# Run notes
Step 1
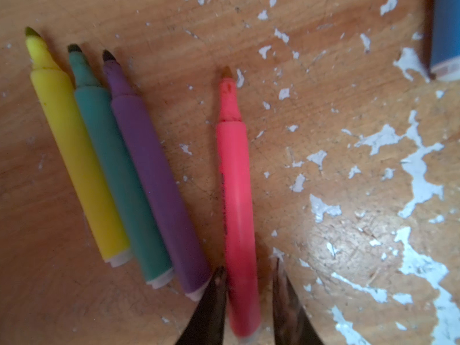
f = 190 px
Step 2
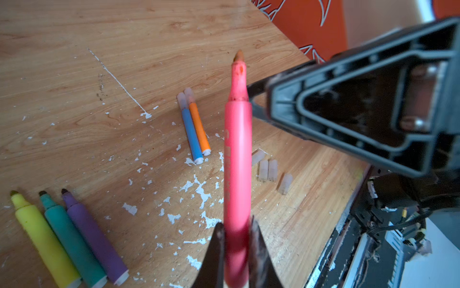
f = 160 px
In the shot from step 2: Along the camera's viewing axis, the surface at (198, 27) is 17.4 in out.
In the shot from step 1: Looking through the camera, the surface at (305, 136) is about 3.8 in away.
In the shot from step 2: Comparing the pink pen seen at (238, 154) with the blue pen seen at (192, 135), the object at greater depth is the blue pen.
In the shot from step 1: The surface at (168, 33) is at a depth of 4.1 in.
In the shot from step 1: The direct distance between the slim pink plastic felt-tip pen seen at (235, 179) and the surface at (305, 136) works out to 1.7 in.
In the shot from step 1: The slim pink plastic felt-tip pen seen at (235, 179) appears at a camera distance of 3.5 in.
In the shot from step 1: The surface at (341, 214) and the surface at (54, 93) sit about 6.1 in from each other.
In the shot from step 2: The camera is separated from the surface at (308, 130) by 3.0 in.
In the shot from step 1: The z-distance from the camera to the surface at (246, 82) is 3.9 in.
